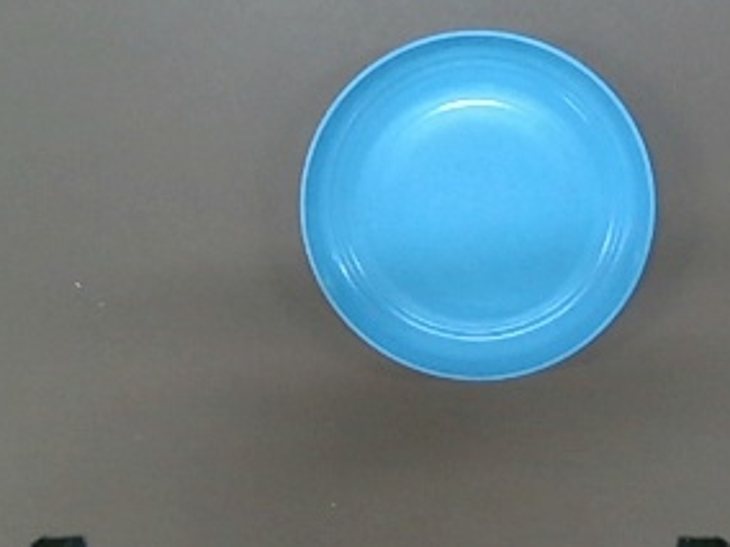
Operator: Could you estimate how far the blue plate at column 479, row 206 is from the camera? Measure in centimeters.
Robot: Roughly 56.4 centimeters from the viewpoint.
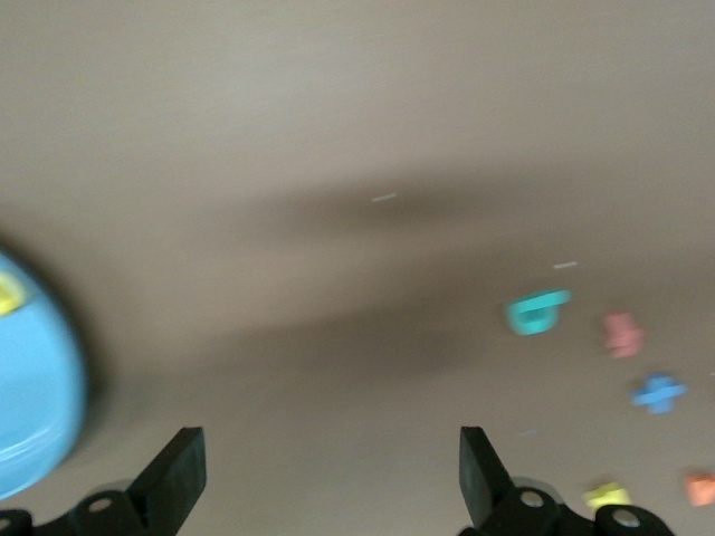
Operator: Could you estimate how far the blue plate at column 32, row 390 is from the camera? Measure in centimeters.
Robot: Roughly 27.1 centimeters from the viewpoint.
